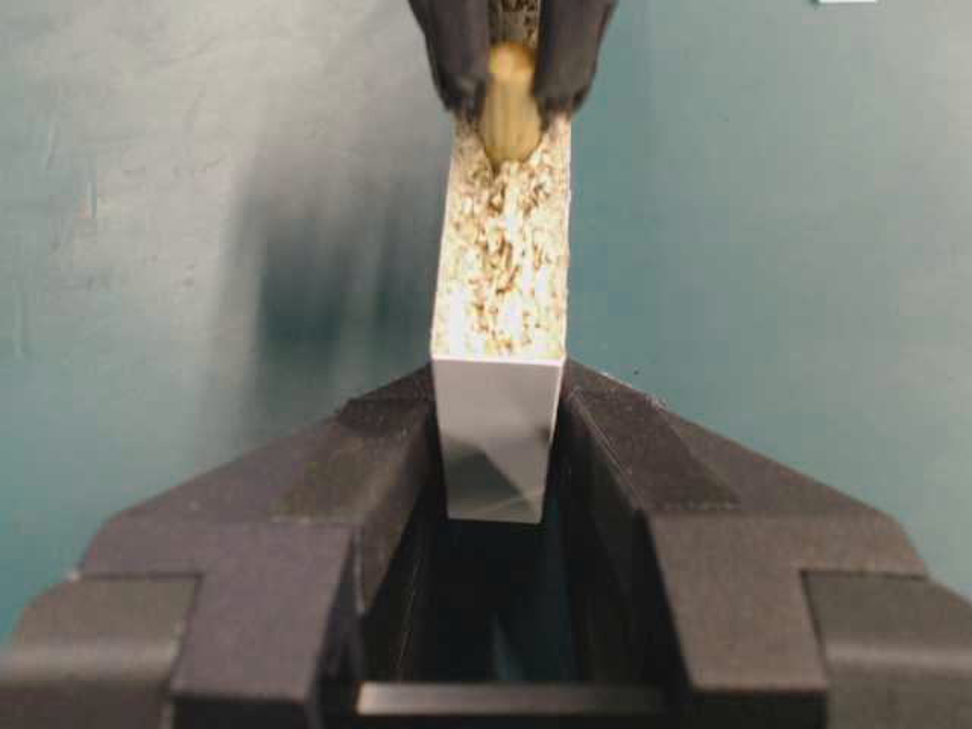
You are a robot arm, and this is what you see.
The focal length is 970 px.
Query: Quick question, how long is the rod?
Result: 1.4 centimetres
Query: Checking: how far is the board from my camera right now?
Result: 11.8 centimetres
